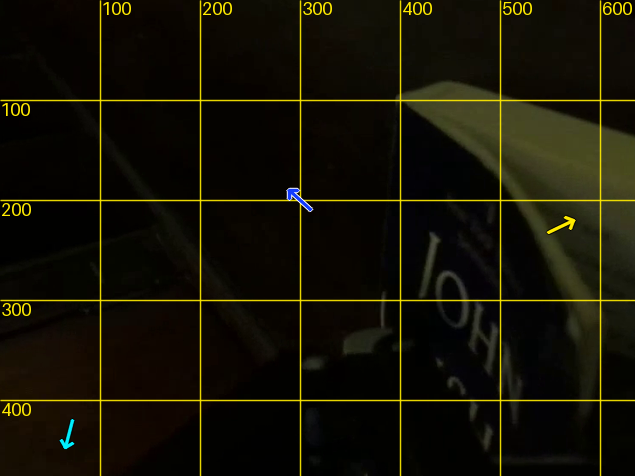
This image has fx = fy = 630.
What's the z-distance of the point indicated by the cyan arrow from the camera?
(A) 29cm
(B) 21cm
A

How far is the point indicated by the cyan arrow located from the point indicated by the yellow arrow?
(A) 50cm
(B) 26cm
B

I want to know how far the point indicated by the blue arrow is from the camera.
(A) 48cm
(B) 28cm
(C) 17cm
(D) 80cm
B

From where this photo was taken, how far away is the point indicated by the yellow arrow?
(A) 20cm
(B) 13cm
B

